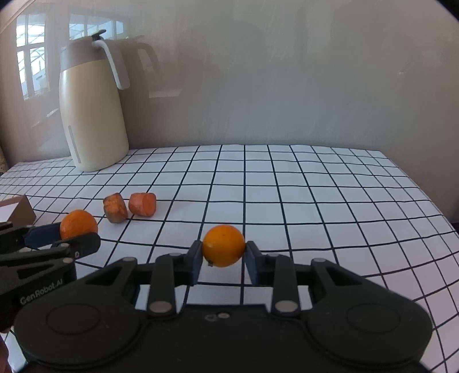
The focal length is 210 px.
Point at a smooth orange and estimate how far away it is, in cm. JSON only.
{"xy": [223, 244], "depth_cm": 13.9}
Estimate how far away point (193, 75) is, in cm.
37.7
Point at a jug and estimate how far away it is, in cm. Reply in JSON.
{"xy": [91, 113], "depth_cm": 31.9}
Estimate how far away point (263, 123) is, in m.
0.425
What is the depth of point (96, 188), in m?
0.325
